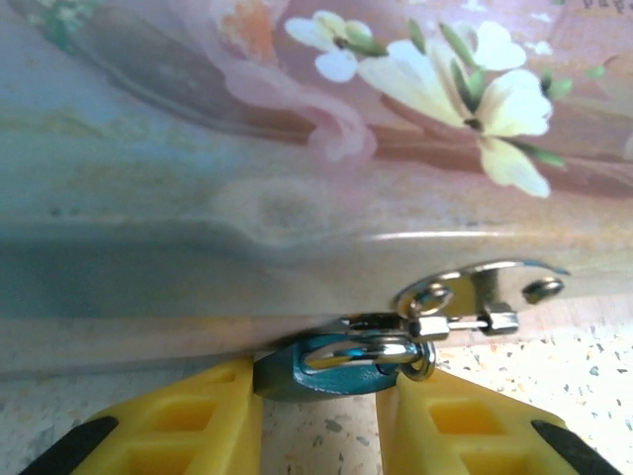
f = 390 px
camera range to the teal padlock located at (331,372):
7.7 centimetres
camera range to pixel (544,376):
13.0 centimetres
camera range to pixel (270,446):
10.4 centimetres
camera range to pixel (340,342):
7.4 centimetres
